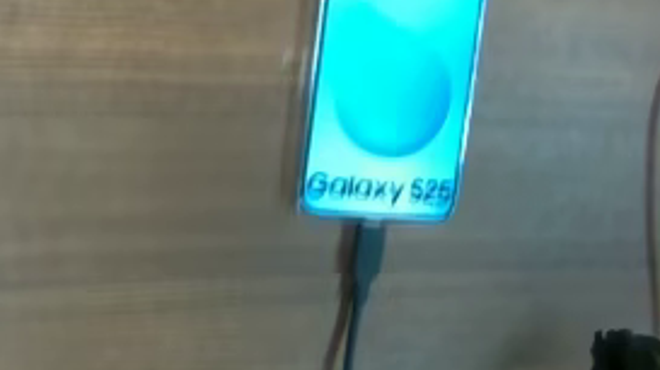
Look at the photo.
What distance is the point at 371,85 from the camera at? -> I'd estimate 0.315 metres.
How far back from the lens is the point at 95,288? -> I'd say 0.299 metres.
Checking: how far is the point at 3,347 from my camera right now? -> Approximately 0.290 metres.
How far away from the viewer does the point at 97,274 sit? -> I'd say 0.298 metres.
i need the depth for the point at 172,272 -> That's 0.309 metres.
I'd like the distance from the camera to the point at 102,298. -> It's roughly 0.300 metres from the lens.
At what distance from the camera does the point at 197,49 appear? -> Depth: 0.293 metres.
